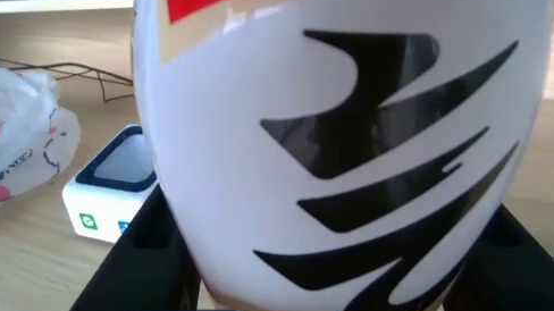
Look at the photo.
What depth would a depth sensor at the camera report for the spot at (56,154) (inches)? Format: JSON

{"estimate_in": 17.9}

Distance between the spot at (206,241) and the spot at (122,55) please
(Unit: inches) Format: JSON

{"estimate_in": 30.0}

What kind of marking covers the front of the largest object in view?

Bold black brush-like strokes

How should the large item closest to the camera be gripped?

Firmly but without squeezing hard

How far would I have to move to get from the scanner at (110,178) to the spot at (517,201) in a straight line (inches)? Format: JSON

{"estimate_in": 15.2}

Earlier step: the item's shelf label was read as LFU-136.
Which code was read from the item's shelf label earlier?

LFU-136

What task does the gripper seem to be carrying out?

It seems to be holding or moving a white container above a wooden surface.

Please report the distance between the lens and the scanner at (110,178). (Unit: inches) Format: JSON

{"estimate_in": 13.9}

